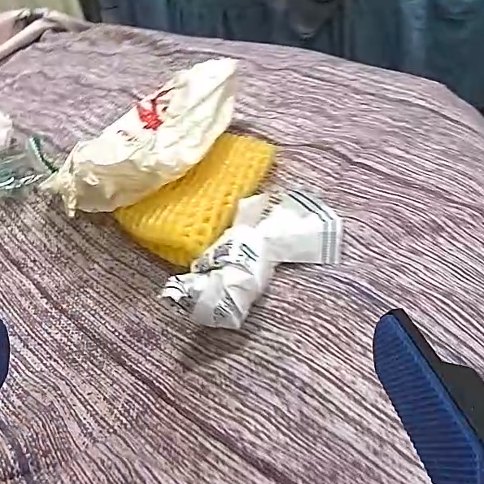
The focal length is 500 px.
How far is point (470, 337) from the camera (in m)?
0.179
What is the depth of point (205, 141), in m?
0.273
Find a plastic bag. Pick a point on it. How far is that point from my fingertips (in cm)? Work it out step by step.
Where the fingertips would meet: pixel (197, 323), depth ≈ 12.9 cm
Plastic bag: pixel (171, 130), depth ≈ 29.4 cm
Forward = object depth − fingertip depth = 29.4 − 12.9 = 16.5 cm
Right of the fingertips ≈ -1.4 cm
Down from the fingertips ≈ -6.8 cm
Total distance = √(forward² + right² + down²) = √(16.5² + (-1.4)² + (-6.8)²) = 17.9 cm
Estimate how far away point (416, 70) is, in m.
0.756
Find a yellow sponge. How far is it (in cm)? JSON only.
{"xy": [175, 221], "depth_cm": 24.2}
